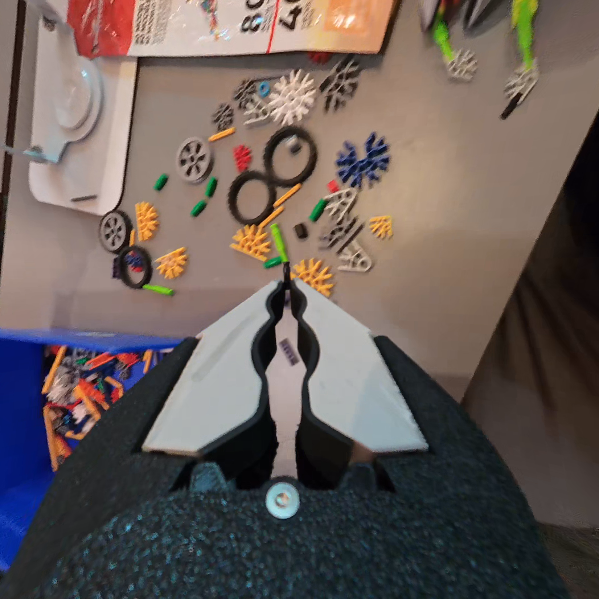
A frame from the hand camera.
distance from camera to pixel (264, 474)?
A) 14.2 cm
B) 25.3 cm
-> B)
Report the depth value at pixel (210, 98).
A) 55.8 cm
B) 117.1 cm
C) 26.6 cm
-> C)
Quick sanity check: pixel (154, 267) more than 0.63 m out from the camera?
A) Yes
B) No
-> B)
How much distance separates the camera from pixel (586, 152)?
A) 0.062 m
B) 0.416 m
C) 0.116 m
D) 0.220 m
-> D)
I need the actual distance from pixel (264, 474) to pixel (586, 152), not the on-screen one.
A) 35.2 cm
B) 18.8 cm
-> A)
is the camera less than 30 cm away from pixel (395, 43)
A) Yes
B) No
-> A)
